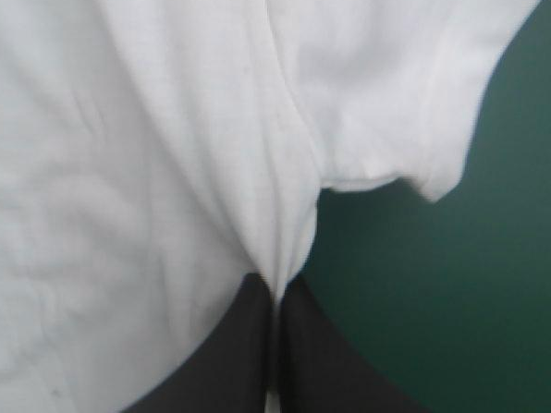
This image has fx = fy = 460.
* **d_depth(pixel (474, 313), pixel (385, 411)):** 13 cm.
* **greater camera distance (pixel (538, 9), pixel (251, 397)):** Pixel (538, 9).
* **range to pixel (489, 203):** 18 cm.
